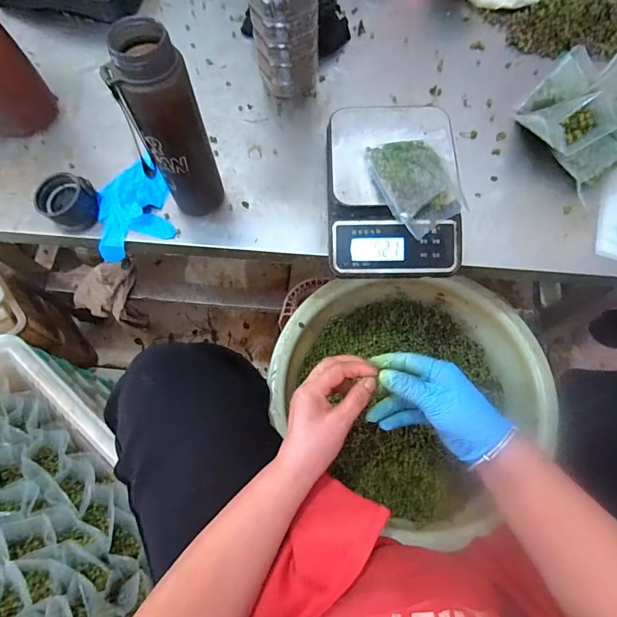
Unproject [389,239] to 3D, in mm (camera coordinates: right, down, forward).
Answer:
(93, -79, 465)

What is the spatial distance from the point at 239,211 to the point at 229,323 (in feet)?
1.475

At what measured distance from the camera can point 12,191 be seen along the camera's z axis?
1.752 ft

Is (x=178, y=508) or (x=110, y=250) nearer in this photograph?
(x=178, y=508)

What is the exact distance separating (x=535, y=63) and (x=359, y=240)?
1.336ft

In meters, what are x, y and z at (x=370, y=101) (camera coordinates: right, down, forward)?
(0.088, -0.293, 0.579)

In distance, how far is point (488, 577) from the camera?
1.228ft

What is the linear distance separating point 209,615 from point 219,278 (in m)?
0.761

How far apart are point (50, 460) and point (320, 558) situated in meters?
0.467

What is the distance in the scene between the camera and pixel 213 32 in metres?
0.641

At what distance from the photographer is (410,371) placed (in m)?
0.408

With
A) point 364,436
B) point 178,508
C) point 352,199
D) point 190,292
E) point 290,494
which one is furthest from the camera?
point 190,292

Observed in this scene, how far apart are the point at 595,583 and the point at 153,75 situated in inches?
21.27

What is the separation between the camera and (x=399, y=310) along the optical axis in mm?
632

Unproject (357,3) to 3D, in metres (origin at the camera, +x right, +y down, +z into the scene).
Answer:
(0.078, -0.481, 0.653)

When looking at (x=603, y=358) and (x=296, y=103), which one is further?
(x=603, y=358)

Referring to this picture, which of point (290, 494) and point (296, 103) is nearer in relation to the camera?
point (290, 494)

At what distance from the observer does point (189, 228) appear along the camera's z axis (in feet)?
1.657

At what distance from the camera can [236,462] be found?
45.6cm

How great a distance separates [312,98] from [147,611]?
0.614 metres

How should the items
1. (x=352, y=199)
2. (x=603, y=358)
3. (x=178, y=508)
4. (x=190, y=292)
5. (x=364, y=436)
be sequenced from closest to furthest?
1. (x=178, y=508)
2. (x=352, y=199)
3. (x=364, y=436)
4. (x=190, y=292)
5. (x=603, y=358)

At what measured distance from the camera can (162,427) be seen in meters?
0.407

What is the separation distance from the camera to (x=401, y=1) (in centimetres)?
65.2
